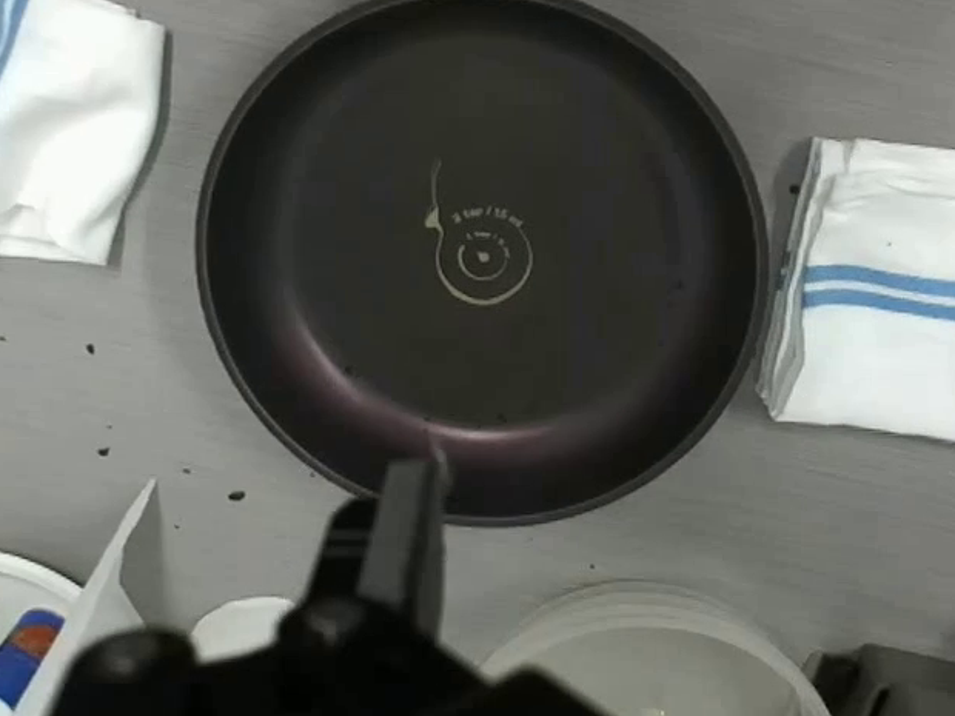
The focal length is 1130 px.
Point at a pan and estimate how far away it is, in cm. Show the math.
Pixel: (481, 216)
Endpoints: (275, 60), (687, 447)
Size in pixels = √((687 - 275)² + (447 - 60)²) = 565 px
True size ≈ 30.0 cm
Depth = focal length × true size / size in pixels = 1130 × 30.0 / 565 = 60.0 cm
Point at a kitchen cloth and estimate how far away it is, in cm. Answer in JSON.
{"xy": [10, 62], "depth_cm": 59.4}
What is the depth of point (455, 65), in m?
0.60
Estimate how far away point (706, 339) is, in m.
0.63
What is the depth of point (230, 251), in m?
0.62
